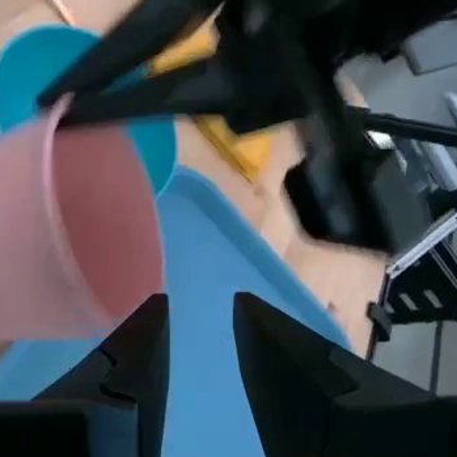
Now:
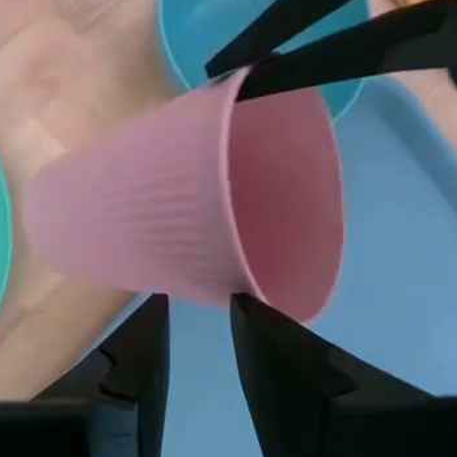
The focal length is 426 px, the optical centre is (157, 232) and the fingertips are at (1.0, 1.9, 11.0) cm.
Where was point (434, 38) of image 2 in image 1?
[202, 79]
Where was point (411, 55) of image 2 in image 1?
[188, 93]
